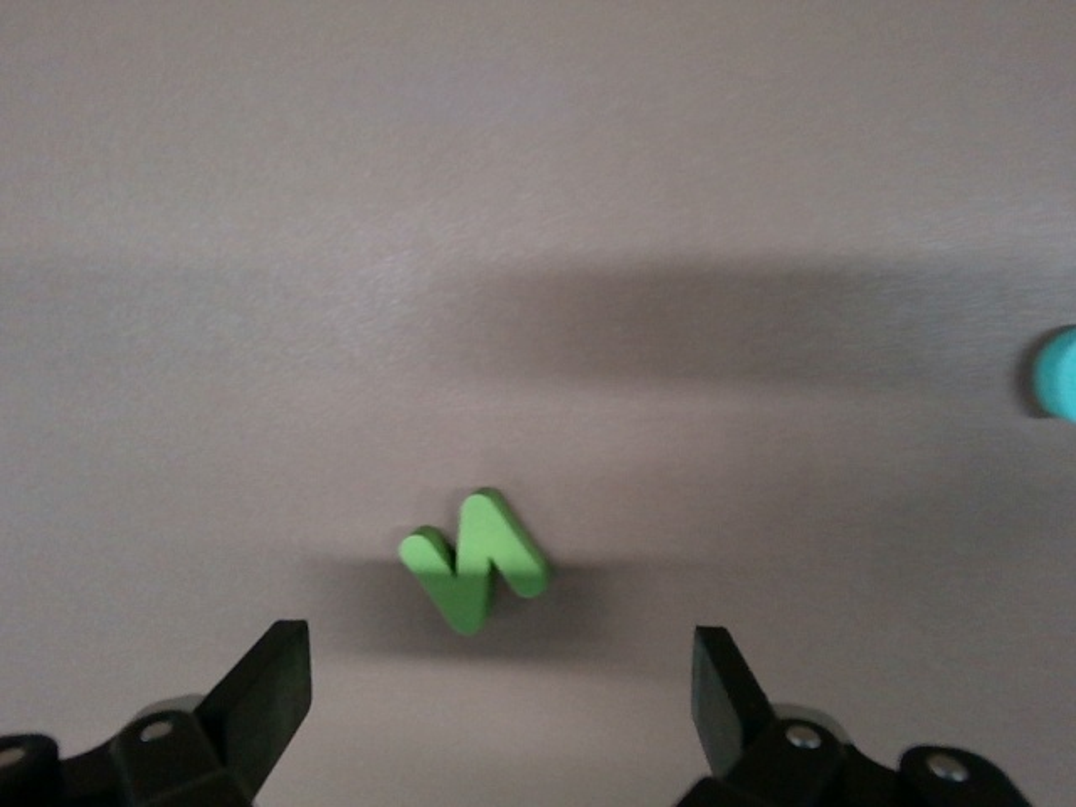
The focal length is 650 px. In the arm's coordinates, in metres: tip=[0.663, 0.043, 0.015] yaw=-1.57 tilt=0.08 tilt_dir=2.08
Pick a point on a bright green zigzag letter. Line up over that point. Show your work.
Bright green zigzag letter: pixel (495, 542)
Spot straight below the gripper: (511, 624)
Error right in the picture ≈ -0.002 m
Error up in the picture ≈ 0.027 m
Picture right, in the arm's axes = (cos(yaw), sin(yaw)) = (cos(-1.57), sin(-1.57)) = (0.001, -1.000)
Picture up, in the arm's axes = (-sin(yaw), cos(yaw)) = (1.000, 0.001)
Move = error right × picture right + error up × picture up = -0.002 × (0.001, -1.000) + 0.027 × (1.000, 0.001) = (0.027, 0.002) m
New position = tip + move = (0.663, 0.043) + (0.027, 0.002) = (0.690, 0.045) m
Length of the move = √(0.027² + 0.002²) = 0.027 m
Lined up before the move (within 0.02 m)? 0.027 ≥ 0.02, so no
